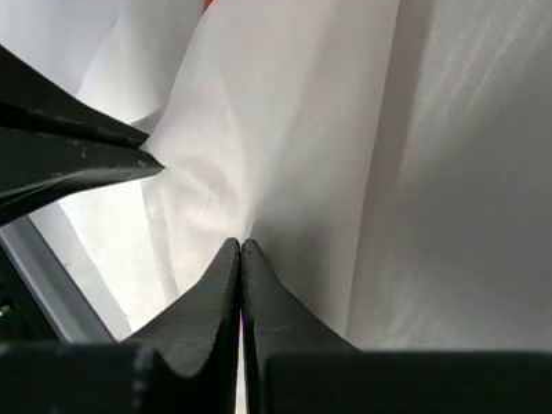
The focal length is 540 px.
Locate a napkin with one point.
(297, 100)

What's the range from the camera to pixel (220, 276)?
Approx. 4.4 in

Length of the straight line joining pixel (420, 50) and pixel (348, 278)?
Approx. 2.4 in

